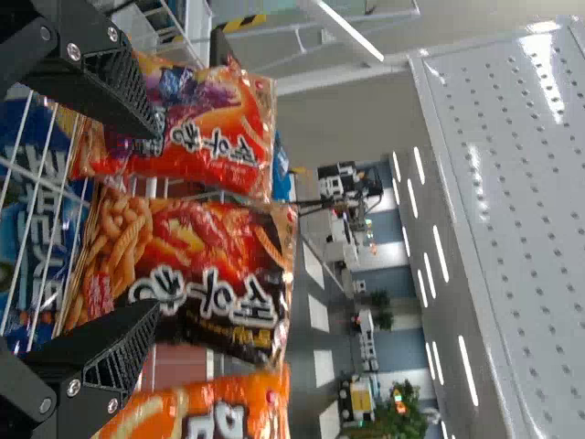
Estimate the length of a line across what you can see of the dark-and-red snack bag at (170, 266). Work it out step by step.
Real span ≈ 19.2 cm
Edge pixels: (82, 250), (291, 288)
Span in pixels = √((291 - 82)² + (288 - 250)²) = 212 px
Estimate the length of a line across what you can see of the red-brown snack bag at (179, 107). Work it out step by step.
Real span ≈ 11.8 cm
Edge pixels: (171, 177), (184, 66)
Span in pixels = √((184 - 171)² + (177 - 66)²) = 112 px
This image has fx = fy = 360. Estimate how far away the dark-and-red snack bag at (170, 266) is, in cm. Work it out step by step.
Distance from the camera = focal length · real span / span in pixels = 360 · 19.2 / 212 = 32.6 cm
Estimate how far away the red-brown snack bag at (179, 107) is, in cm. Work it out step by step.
Distance from the camera = focal length · real span / span in pixels = 360 · 11.8 / 112 = 37.9 cm
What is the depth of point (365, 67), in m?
0.438
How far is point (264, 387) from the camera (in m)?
0.302
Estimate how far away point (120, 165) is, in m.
0.364
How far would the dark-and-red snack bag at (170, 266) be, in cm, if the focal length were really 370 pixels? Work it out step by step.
Distance from the camera = focal length · real span / span in pixels = 370 · 19.2 / 212 = 33.5 cm
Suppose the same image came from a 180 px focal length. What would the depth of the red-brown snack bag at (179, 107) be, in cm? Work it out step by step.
Distance from the camera = focal length · real span / span in pixels = 180 · 11.8 / 112 = 19.0 cm
